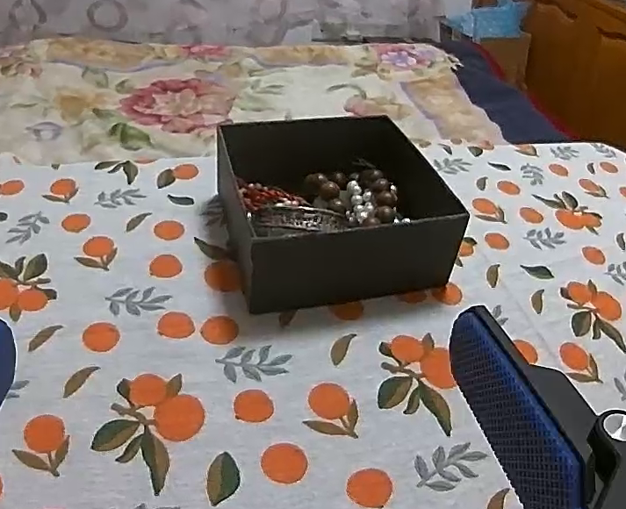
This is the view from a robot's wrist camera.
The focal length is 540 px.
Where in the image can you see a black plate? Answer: Can't see any black plate
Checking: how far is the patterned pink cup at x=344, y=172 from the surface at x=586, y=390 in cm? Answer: Patterned pink cup not found
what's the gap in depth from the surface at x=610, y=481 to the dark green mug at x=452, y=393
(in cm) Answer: Can't see any dark green mug
Point to a white cloth, then give the depth in cm. Answer: x=280, y=445, 24.3 cm
Is the distance from the camera to the surface at x=265, y=484 greater than the distance to the surface at x=379, y=66? Answer: Nope
Report the depth value at the surface at x=13, y=412. (in cm) Answer: 23.1
